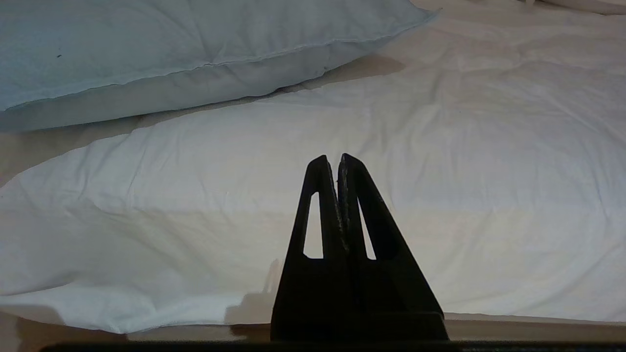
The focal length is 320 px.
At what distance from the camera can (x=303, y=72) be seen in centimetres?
41.4

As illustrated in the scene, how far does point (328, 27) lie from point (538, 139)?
0.293 meters

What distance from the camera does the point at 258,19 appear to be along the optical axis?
36.1 centimetres

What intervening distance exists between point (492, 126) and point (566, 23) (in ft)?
1.622

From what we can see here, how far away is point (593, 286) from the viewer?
1.299 ft

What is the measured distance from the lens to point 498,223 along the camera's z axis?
351 mm

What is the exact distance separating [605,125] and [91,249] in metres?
0.684

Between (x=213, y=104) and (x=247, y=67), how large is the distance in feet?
0.265

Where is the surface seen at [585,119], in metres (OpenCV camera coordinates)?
(0.364, -0.077, 0.421)

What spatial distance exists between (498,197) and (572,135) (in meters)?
0.153

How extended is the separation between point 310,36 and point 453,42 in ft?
1.200

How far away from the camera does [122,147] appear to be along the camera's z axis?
376mm

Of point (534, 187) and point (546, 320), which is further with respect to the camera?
point (546, 320)

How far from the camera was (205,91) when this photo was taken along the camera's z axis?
0.380m

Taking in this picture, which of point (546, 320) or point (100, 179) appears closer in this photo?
point (100, 179)

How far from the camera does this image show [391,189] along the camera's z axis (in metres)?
0.347

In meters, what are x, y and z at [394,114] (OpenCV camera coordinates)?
(0.105, -0.081, 0.416)

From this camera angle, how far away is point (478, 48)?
58.6 cm

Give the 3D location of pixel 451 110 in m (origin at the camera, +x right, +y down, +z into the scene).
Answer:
(0.181, -0.087, 0.419)

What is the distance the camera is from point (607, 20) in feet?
2.274

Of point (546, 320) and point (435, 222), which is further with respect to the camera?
point (546, 320)
